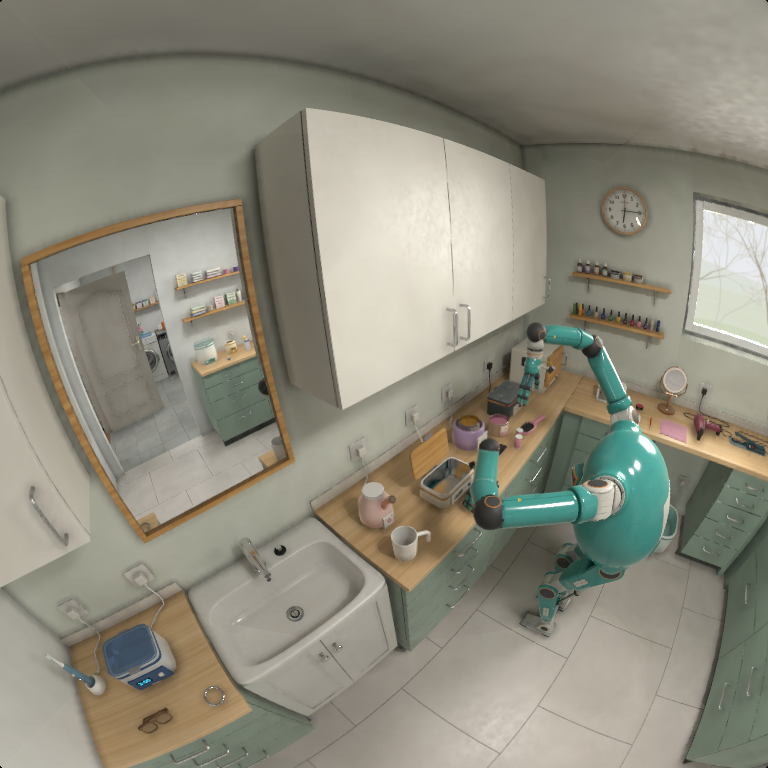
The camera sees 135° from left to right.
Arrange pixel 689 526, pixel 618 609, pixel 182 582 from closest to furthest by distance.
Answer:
pixel 182 582 < pixel 618 609 < pixel 689 526

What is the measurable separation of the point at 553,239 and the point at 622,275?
519 millimetres

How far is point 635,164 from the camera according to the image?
1203 mm

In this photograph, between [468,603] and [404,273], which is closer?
[404,273]

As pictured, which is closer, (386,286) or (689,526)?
(386,286)

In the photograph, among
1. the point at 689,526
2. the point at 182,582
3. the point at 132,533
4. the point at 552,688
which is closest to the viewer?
the point at 132,533

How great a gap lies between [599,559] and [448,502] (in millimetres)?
613

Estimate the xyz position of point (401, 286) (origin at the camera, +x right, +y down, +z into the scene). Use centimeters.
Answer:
(4.7, -26.4, 85.6)

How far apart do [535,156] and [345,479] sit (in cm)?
225.3

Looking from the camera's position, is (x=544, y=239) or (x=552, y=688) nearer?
(x=552, y=688)

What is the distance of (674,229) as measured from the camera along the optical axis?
1.205 metres

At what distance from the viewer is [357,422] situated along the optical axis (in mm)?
1266

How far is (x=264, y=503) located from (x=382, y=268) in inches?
33.79

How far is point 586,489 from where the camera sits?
2.440 ft

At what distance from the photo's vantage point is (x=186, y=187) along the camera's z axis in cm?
60.4

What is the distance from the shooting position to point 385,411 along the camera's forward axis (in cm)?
136.9

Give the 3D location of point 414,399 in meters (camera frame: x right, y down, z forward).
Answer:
(0.140, 0.071, 1.494)

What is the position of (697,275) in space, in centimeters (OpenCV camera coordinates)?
(191.4, -66.3, 125.4)

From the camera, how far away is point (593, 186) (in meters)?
1.466

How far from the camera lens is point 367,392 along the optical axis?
0.871 metres

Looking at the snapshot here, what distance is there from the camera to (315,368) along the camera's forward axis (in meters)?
0.844

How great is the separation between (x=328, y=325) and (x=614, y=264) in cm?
188.6

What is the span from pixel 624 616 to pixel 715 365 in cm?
159.2
